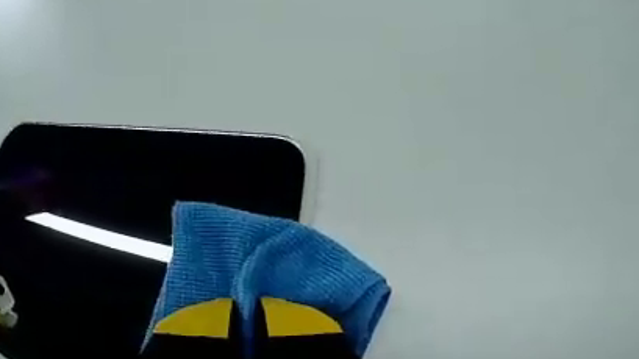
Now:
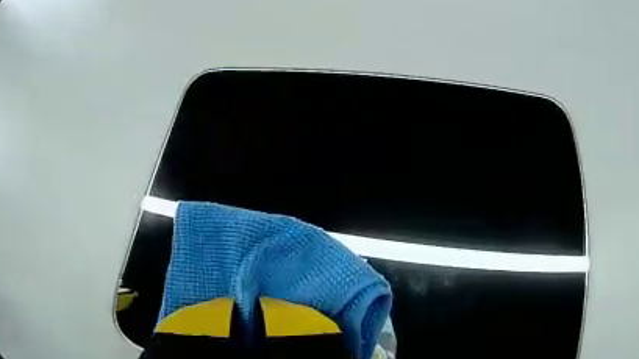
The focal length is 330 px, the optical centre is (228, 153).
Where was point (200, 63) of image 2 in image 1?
[25, 114]
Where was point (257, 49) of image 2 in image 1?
[57, 103]
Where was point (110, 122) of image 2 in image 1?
out of view
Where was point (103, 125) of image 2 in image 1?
out of view
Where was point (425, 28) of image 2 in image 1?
[186, 75]
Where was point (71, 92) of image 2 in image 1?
out of view
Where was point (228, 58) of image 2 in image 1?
[40, 111]
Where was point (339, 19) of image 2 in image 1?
[120, 73]
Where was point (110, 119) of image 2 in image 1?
out of view
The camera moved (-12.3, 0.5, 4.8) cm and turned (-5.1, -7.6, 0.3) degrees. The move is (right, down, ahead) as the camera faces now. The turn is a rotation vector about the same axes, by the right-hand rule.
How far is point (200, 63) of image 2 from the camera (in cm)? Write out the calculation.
In image 1: (25, 114)
Lens distortion: too large to triangulate
Depth ≈ 21.2 cm
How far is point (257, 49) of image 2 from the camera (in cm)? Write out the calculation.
In image 1: (57, 103)
Lens distortion: too large to triangulate
Depth ≈ 20.1 cm
